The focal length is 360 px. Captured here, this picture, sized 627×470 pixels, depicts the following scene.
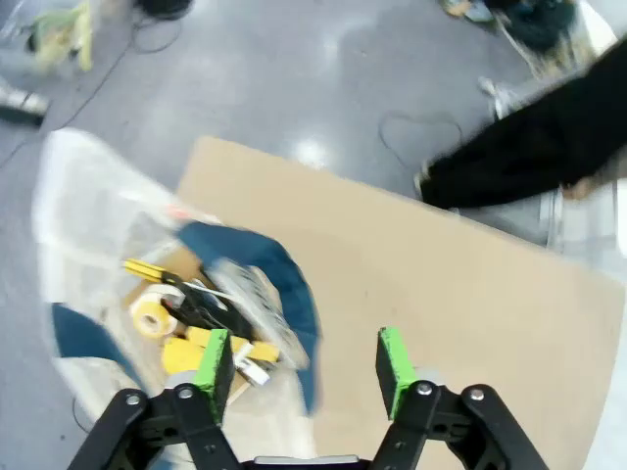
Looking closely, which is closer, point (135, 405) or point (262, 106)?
point (135, 405)

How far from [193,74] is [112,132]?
43.2 centimetres

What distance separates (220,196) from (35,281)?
1.19 meters

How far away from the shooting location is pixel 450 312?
0.58 meters

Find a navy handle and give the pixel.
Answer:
(289, 288)

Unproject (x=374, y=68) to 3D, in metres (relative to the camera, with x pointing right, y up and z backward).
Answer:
(0.342, 0.865, -1.595)

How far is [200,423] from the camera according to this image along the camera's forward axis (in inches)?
3.39

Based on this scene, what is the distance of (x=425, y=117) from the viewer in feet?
5.31

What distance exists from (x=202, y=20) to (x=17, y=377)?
1842mm

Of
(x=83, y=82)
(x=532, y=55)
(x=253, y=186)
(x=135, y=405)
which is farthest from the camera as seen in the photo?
(x=532, y=55)

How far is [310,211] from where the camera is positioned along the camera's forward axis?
0.55 meters

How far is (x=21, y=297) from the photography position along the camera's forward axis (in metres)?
1.13

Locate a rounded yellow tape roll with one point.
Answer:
(152, 315)

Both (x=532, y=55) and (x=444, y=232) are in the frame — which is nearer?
(x=444, y=232)

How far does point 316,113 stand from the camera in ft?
4.84

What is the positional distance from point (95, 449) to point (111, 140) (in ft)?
4.91

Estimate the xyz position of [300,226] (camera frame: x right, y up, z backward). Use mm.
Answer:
(-8, 25, -546)

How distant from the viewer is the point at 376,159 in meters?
1.50

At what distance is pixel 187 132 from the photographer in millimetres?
1347
